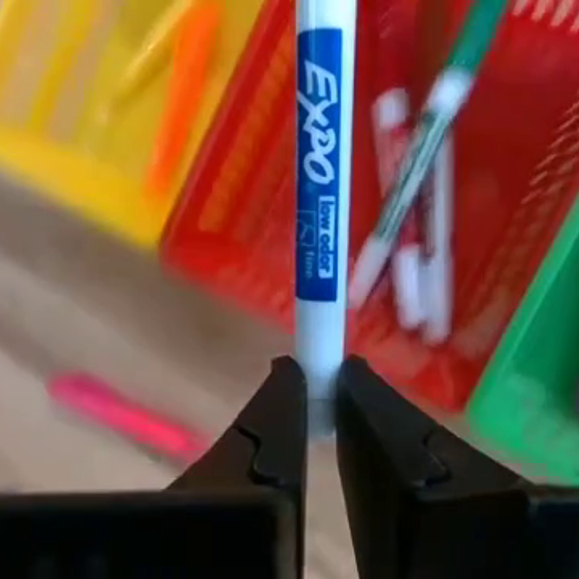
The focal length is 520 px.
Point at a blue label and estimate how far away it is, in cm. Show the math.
Location: (319, 57)
Edge pixels: (319, 29), (319, 299)
Span in pixels = 299 - 29 = 270 px
Real span: about 4.7 cm
Distance = focal length * real span / span in pixels = 520 * 4.7 / 270 = 9.1 cm
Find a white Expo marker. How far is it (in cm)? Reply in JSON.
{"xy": [330, 182], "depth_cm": 9.4}
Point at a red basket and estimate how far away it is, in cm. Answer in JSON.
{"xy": [573, 47], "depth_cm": 18.9}
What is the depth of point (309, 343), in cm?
10.0
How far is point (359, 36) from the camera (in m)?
0.21
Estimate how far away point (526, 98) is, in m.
0.19
